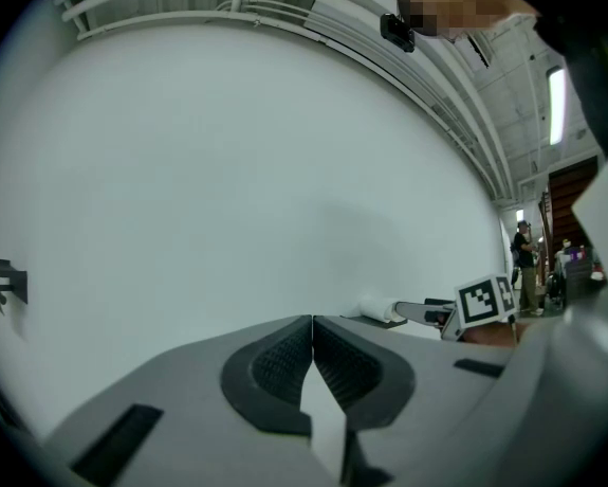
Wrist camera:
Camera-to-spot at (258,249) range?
34.0 cm
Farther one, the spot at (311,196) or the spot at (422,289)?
The spot at (422,289)
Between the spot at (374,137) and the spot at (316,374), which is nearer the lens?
The spot at (316,374)
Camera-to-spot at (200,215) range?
30.3 cm
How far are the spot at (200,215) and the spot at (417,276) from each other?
71.4 cm
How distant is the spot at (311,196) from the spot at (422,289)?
56.3 cm
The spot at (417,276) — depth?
52.8 cm
